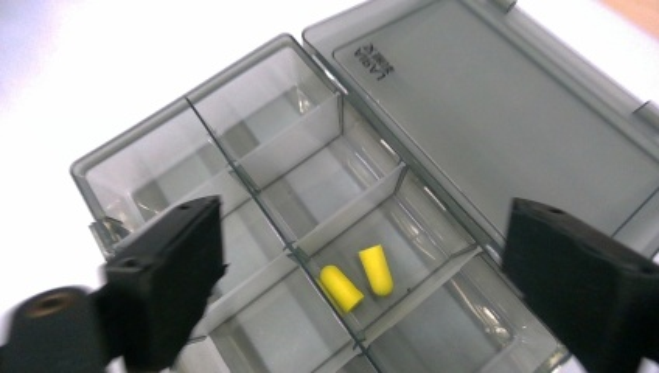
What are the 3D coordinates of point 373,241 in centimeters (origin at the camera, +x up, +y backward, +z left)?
(-3.0, -18.3, -2.4)

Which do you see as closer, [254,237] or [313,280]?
[313,280]

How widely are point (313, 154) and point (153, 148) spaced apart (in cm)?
8.8

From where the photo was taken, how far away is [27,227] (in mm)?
199

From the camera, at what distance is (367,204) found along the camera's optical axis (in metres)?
0.170

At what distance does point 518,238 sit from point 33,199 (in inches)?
10.17

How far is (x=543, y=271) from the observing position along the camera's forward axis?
0.077 m

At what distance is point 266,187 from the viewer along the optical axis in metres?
0.196

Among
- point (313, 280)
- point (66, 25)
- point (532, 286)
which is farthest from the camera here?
point (66, 25)

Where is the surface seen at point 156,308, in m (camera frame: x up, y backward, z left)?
(-0.022, -0.061, 0.031)

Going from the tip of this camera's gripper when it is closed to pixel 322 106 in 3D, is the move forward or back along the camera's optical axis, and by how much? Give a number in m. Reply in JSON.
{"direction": "forward", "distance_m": 0.054}

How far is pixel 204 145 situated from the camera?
0.680 feet

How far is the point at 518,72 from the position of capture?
0.685 feet

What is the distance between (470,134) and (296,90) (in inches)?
4.34

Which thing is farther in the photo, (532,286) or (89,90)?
(89,90)

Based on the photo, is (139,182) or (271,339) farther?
(139,182)

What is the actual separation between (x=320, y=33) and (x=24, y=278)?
22.1cm

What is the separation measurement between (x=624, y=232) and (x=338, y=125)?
158 millimetres

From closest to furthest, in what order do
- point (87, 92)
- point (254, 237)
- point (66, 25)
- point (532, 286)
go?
point (532, 286) → point (254, 237) → point (87, 92) → point (66, 25)

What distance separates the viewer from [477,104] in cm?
20.4

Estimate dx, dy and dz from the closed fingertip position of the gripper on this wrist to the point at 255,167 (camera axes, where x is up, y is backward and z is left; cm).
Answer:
(1.6, -5.8, 4.6)

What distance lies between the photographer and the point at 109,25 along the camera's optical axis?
0.248 m

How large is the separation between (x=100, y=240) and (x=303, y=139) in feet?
0.351

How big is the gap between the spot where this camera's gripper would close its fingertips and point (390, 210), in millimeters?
79

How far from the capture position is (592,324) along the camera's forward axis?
63 millimetres

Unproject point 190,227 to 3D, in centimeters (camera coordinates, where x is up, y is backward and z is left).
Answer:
(-0.9, -7.6, 3.1)

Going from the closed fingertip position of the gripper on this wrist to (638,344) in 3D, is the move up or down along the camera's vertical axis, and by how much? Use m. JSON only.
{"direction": "down", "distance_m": 0.020}
